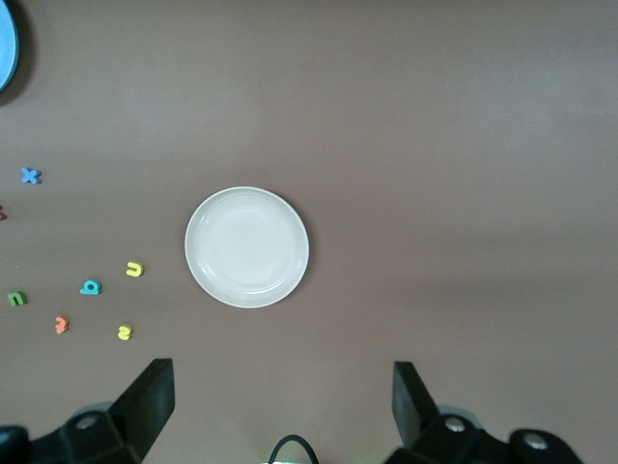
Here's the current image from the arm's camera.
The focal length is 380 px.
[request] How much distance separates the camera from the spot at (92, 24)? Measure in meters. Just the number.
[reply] 0.558
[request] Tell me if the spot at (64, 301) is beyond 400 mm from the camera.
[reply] yes
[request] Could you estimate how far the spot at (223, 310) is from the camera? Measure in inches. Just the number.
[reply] 25.4
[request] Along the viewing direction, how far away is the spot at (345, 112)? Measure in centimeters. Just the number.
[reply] 56.8
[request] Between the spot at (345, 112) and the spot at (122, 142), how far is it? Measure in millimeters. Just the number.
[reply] 357
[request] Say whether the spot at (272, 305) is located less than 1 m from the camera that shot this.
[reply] yes
